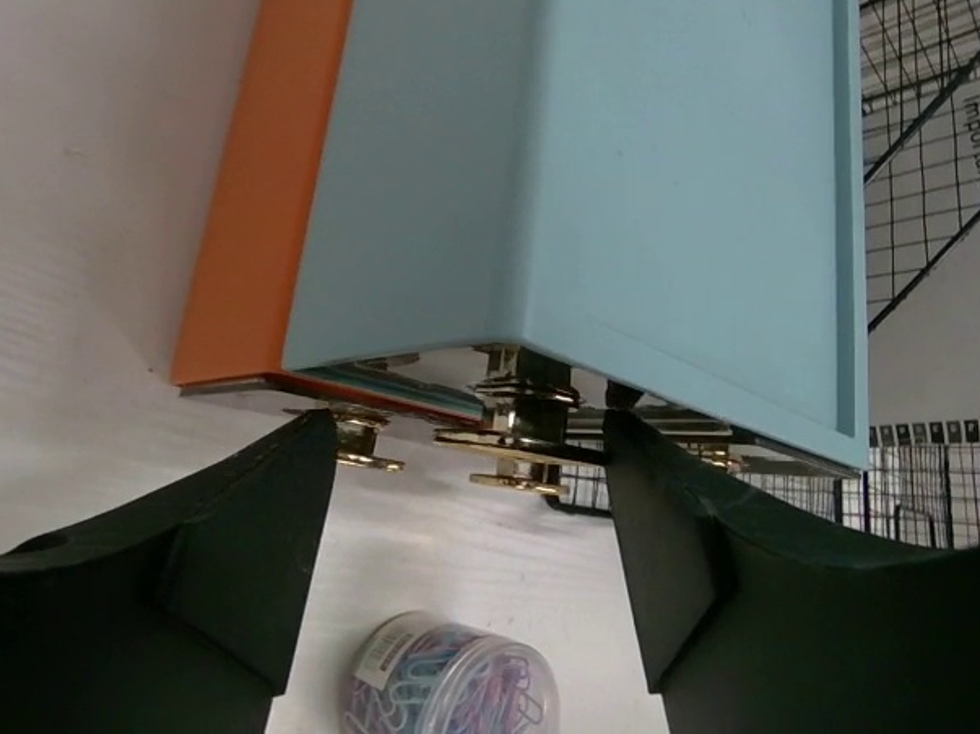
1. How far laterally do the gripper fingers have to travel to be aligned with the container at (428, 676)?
left 0.6 in
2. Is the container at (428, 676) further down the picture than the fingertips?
yes
